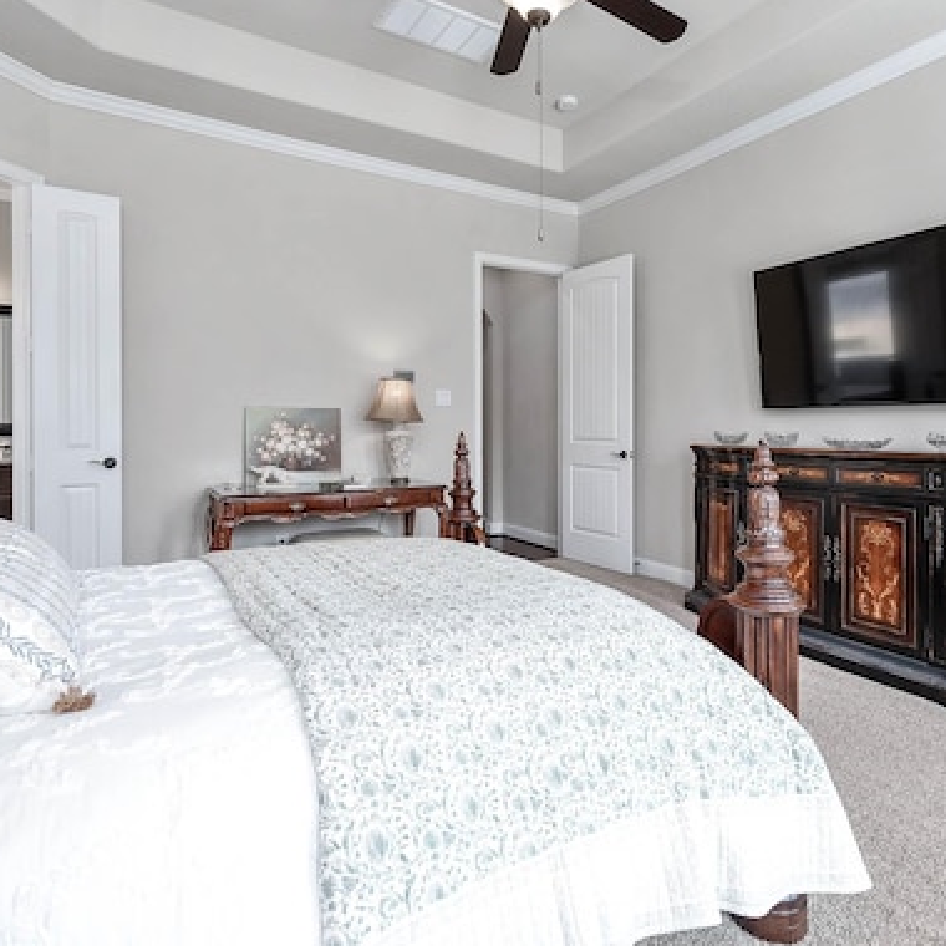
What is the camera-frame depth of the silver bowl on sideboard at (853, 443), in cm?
340.2
